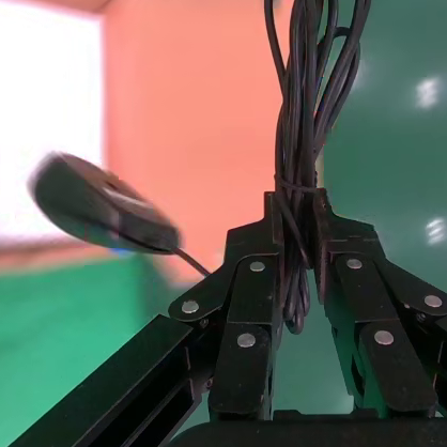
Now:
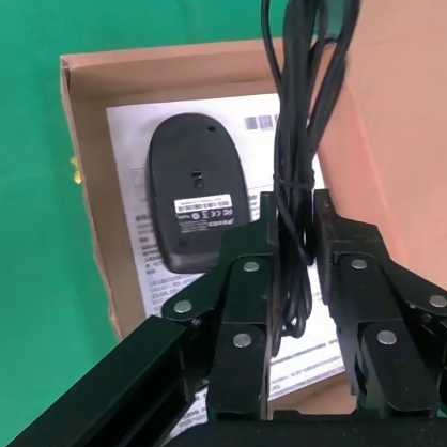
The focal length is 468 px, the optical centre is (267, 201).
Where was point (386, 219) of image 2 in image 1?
[143, 123]
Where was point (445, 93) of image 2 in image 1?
[215, 47]
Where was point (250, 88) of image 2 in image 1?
[64, 2]
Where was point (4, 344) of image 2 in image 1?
out of view
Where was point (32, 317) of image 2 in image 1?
out of view
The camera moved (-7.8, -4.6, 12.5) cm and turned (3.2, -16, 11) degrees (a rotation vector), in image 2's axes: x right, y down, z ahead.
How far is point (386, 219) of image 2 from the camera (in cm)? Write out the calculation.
Same point in image 1: (143, 123)
Lens distortion: small
Without the rotation = (143, 123) rotated by (-3.2, 16, -11) degrees = (267, 164)
Disparity in x = 267 − 386 = -119 px
Pixels from centre = 267 − 267 = 0 px
Depth = (focal length × move right − pixels from centre × move ahead) ÷ disparity = (468 × (-7.8) − 0 × 12.5) ÷ (-119) = (-3650.4 − 0) ÷ (-119) = -3650.4 ÷ (-119) = 30.7 cm
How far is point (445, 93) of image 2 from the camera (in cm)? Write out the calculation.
Same point in image 1: (215, 47)
Lens distortion: small
Without the rotation = (215, 47) rotated by (-3.2, 16, -11) degrees = (320, 76)
Disparity in x = 320 − 445 = -125 px
Pixels from centre = 320 − 267 = 53 px
Depth = (focal length × move right − pixels from centre × move ahead) ÷ disparity = (468 × (-7.8) − 53 × 12.5) ÷ (-125) = (-3650.4 − 662.5) ÷ (-125) = -4312.9 ÷ (-125) = 34.5 cm
